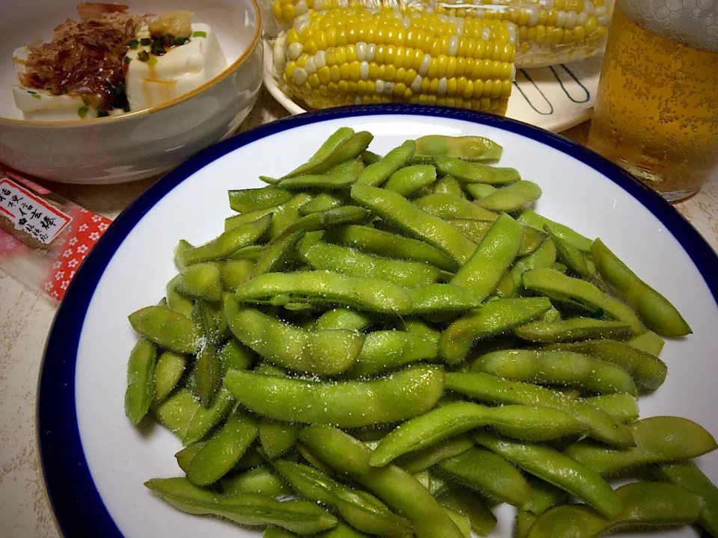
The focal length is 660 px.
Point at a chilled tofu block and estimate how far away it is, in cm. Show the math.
Pixel: (173, 69)
Opposite edges: (126, 91), (219, 46)
Apparent size = sqrt((219 - 126)^2 + (91 - 46)^2) = 103 px
Physical size ≈ 4.9 cm
Distance = focal length * physical size / apparent size = 660 * 4.9 / 103 = 31.4 cm
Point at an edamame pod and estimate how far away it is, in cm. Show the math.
Pixel: (339, 397)
Opposite edges: (236, 397), (440, 396)
Apparent size = sqrt((440 - 236)^2 + (397 - 396)^2) = 204 px
Physical size ≈ 6.3 cm
Distance = focal length * physical size / apparent size = 660 * 6.3 / 204 = 20.4 cm
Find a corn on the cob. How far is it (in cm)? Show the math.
Pixel: (399, 60)
Opposite edges: (285, 55), (511, 64)
Apparent size = sqrt((511 - 285)^2 + (64 - 55)^2) = 226 px
Physical size ≈ 11.0 cm
Distance = focal length * physical size / apparent size = 660 * 11.0 / 226 = 32.1 cm
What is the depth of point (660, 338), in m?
0.234
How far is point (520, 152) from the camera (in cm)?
28.6
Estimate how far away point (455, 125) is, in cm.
29.5
